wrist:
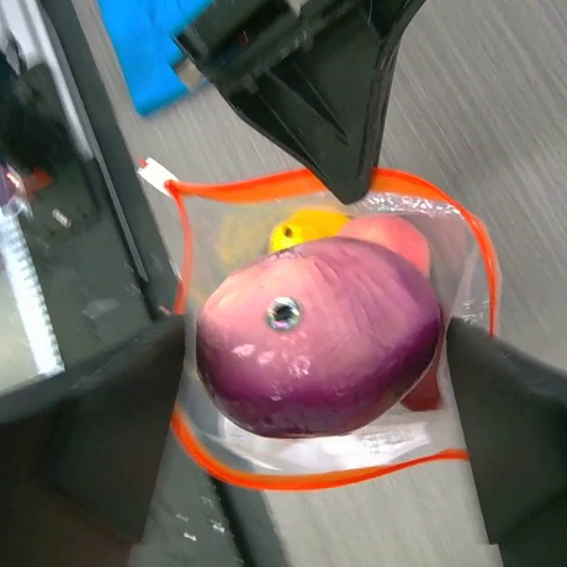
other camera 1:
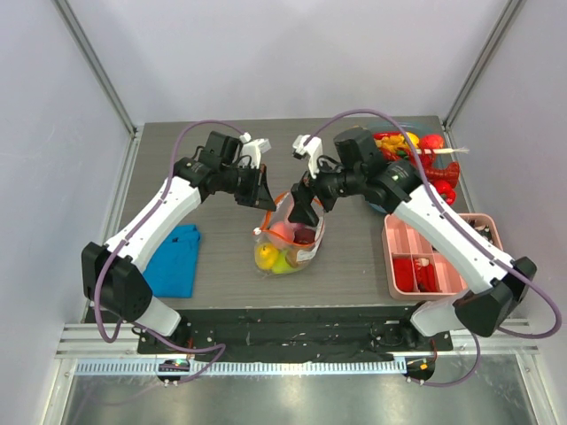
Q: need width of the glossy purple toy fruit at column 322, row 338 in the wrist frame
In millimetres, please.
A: 72 mm
